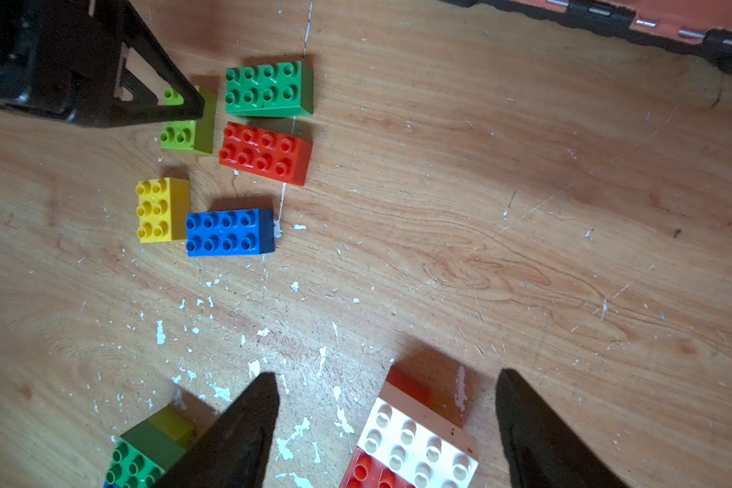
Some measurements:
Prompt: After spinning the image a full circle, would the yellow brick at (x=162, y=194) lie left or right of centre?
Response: left

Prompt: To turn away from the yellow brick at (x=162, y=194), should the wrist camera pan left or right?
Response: right

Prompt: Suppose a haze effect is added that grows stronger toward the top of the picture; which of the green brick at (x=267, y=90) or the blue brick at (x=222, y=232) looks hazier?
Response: the green brick

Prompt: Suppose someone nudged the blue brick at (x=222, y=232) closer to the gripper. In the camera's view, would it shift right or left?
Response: right

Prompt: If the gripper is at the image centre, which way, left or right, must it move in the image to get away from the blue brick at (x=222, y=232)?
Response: right

